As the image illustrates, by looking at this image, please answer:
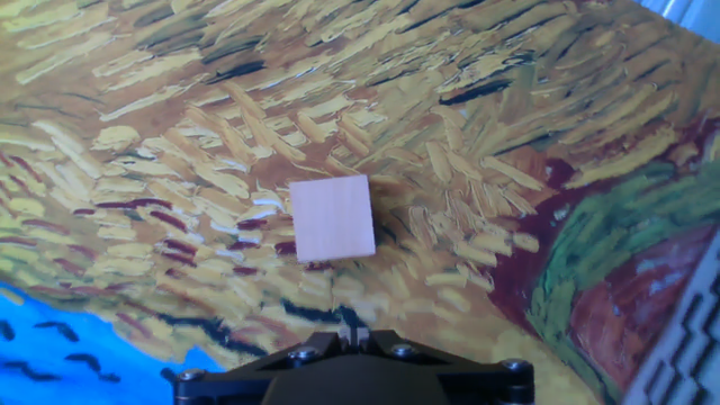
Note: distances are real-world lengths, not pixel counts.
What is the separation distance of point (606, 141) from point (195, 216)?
14.84 inches

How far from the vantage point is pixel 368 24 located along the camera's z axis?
45.3cm

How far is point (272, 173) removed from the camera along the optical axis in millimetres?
456

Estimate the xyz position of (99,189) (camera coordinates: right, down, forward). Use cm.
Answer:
(-23.4, -0.7, 45.2)

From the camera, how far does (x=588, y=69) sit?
0.46m

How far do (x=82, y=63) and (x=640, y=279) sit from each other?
21.05 inches

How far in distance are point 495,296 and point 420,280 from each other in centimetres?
7.0

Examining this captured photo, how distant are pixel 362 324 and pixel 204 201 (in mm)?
181

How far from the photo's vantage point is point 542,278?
0.46 metres

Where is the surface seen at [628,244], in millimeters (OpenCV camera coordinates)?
(241, 43, 465)

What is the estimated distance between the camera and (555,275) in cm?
46.4

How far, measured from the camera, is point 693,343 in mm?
469

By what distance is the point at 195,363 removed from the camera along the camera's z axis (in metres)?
0.46

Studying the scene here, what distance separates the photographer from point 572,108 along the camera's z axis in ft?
1.51

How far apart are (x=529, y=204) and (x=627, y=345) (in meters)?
0.16

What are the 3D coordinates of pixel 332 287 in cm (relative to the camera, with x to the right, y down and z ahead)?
(-2.8, 8.2, 46.1)

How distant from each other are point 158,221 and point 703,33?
1.709ft

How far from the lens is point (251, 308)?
0.46 metres
